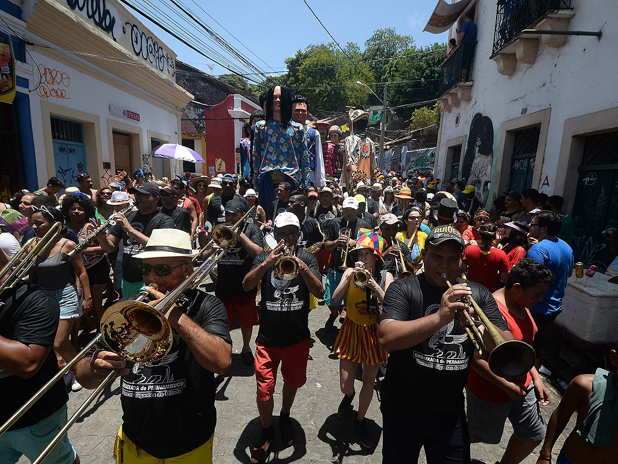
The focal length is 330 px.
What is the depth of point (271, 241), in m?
4.270
